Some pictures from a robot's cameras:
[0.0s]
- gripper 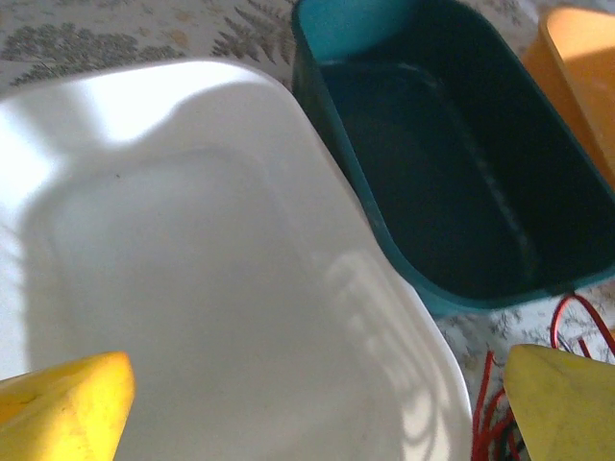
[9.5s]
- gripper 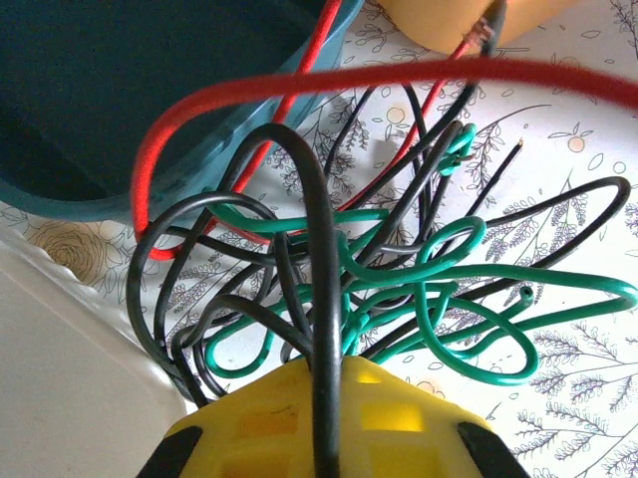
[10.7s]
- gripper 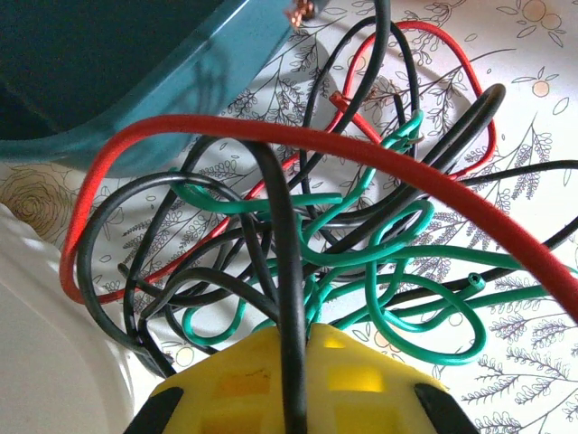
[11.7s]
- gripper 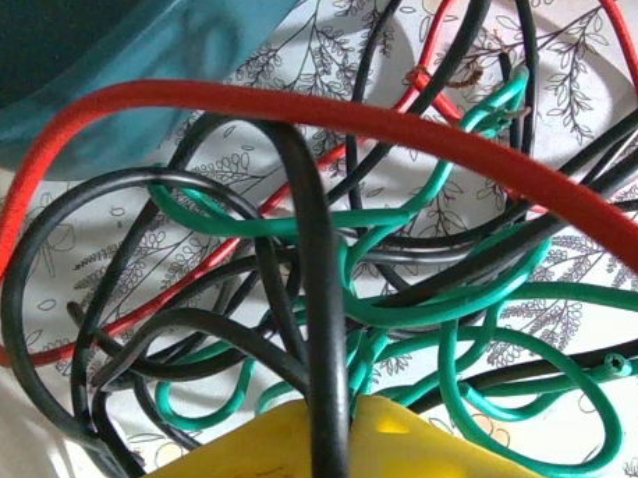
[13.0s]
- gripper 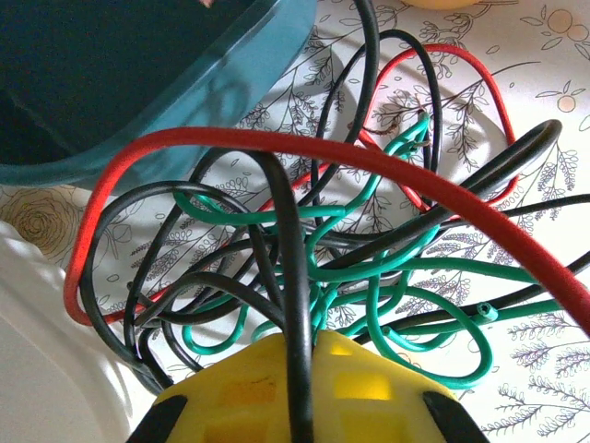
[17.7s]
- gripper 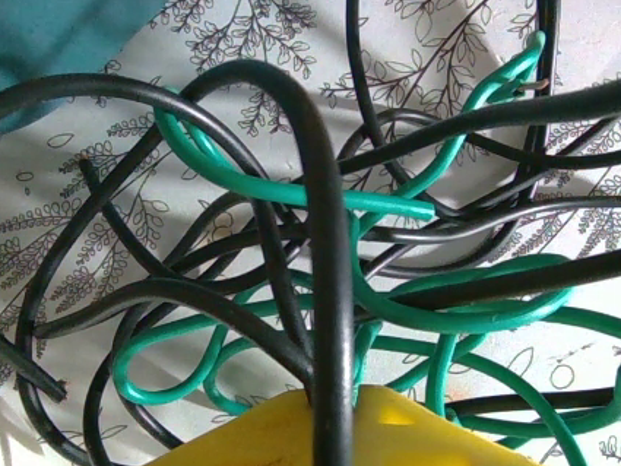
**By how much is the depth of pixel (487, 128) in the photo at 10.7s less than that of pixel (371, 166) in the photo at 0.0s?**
11.2 centimeters

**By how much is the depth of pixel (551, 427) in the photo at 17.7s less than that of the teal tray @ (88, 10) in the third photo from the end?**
5.2 centimeters

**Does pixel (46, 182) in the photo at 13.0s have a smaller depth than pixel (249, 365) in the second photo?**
yes

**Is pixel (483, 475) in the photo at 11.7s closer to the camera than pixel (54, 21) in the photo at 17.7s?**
yes

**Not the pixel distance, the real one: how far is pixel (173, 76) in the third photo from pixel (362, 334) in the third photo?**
approx. 12.3 centimeters

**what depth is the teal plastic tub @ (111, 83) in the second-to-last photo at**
approx. 17.3 centimeters

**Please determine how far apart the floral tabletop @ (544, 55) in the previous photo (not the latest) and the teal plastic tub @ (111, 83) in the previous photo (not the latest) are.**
approx. 20.8 centimeters

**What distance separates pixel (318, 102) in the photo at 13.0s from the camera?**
approx. 17.0 centimeters

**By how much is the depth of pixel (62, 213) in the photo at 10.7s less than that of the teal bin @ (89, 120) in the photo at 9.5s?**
2.6 centimeters

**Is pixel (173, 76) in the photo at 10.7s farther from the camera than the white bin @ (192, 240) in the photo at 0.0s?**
no

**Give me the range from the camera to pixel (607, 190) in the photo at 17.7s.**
approx. 14.7 centimeters

